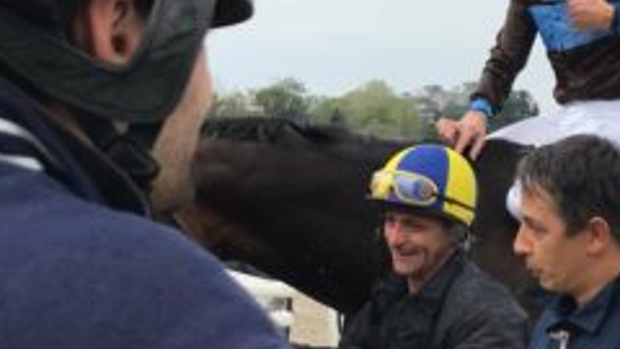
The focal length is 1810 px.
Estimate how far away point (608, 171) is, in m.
3.334
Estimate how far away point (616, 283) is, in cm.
336.0
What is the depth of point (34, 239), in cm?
196.2
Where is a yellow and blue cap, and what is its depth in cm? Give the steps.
Pixel: (427, 182)
Endpoints: (375, 171), (476, 192)
Span in the image = √((476 − 375)² + (192 − 171)²) = 103 px
Physical span ≈ 22.4 cm
Distance from the camera = focal length × physical span / span in the image = 1810 × 22.4 / 103 = 393.6 cm
